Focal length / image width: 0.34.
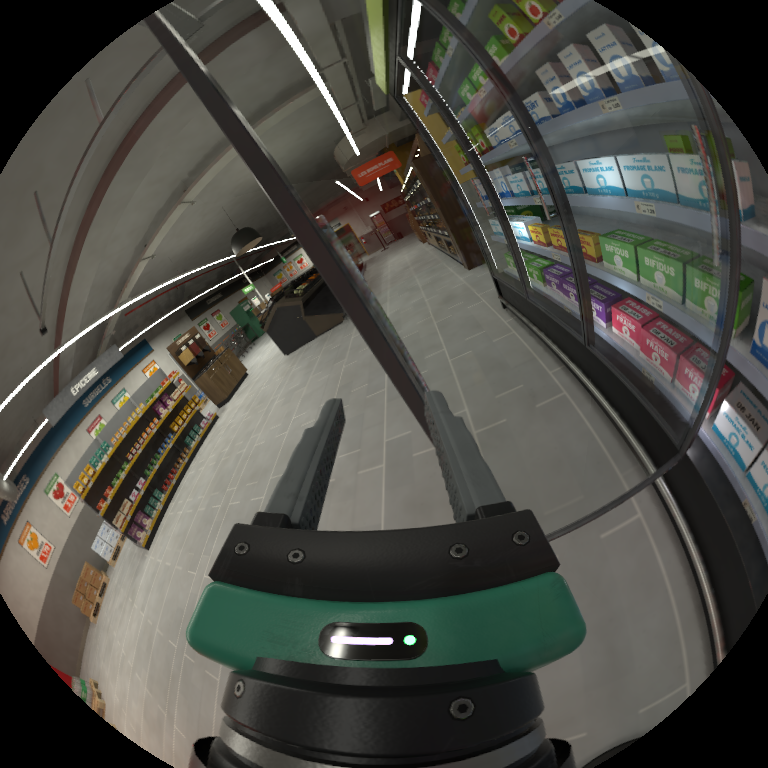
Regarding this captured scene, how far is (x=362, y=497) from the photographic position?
4.745 ft

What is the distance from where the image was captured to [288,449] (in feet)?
7.482

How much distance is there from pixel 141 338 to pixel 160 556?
7.138 meters

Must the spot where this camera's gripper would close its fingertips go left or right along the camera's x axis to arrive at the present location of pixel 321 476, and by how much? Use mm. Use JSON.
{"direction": "left", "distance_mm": 26}

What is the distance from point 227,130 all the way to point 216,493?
3196mm

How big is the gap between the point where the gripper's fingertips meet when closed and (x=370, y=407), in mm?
1961

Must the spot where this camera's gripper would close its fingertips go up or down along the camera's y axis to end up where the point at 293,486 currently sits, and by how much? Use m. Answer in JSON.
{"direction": "down", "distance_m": 0.023}

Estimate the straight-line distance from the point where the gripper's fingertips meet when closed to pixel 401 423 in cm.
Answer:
163.5

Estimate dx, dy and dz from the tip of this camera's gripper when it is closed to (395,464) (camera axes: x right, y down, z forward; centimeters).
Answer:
(6.9, 46.6, 135.5)

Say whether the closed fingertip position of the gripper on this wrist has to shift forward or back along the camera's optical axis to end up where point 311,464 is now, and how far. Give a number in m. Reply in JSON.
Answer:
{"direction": "back", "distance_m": 0.066}

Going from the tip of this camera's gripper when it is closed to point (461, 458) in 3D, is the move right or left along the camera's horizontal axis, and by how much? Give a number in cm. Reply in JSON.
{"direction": "right", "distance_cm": 3.0}

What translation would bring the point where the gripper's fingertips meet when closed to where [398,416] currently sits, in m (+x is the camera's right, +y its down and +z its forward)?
(0.102, 0.215, 1.684)

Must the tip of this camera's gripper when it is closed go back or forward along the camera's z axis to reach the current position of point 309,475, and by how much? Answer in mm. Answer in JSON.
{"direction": "back", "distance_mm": 73}

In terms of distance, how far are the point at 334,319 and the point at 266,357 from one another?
2.701 meters

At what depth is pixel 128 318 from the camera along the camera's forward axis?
4.442m

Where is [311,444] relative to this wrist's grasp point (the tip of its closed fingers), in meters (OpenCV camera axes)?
(-0.033, 0.013, -0.053)

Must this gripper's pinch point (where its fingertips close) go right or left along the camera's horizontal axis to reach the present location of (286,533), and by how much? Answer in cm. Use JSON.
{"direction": "left", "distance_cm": 2.5}

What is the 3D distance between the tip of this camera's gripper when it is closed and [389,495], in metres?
1.340

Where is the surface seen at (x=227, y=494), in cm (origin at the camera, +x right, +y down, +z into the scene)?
(-162.0, 114.4, 223.0)

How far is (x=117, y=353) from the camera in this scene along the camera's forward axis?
3.050 m
